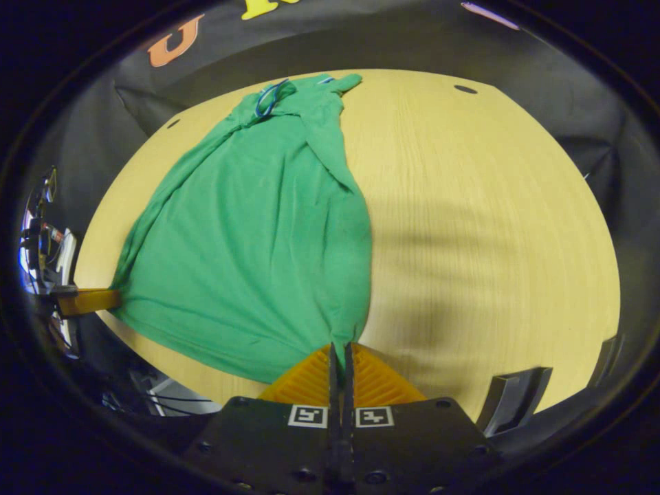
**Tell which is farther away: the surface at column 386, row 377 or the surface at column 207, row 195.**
surface at column 207, row 195

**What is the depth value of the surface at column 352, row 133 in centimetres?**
24.1

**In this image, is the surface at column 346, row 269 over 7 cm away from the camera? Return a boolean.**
true

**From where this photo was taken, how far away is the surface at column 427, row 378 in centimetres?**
12.1

